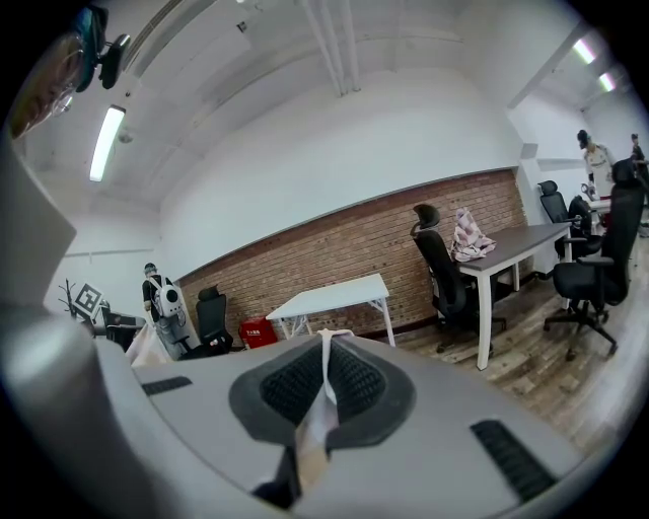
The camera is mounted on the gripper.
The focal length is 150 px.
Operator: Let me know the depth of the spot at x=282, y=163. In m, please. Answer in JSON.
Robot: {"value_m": 1.49}
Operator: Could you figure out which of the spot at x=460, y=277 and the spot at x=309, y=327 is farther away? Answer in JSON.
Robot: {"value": "spot at x=309, y=327"}
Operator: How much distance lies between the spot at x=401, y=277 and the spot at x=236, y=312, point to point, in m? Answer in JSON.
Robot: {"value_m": 2.23}
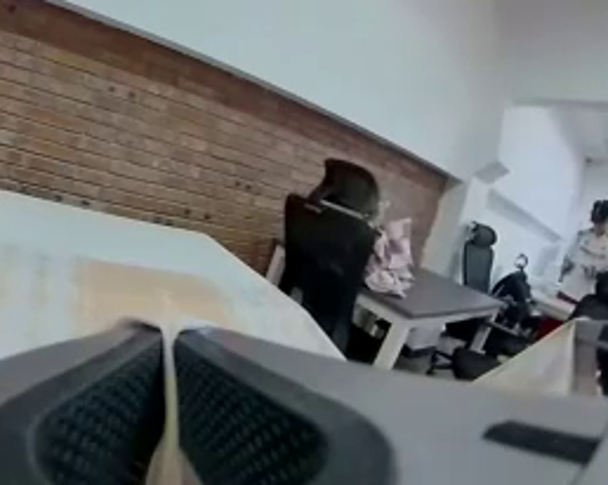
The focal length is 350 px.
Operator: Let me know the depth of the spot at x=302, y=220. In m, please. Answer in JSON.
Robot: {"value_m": 1.61}
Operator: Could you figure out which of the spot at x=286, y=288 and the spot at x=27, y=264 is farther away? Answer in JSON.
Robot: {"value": "spot at x=286, y=288"}
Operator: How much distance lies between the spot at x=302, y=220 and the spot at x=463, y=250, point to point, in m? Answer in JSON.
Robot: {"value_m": 1.80}
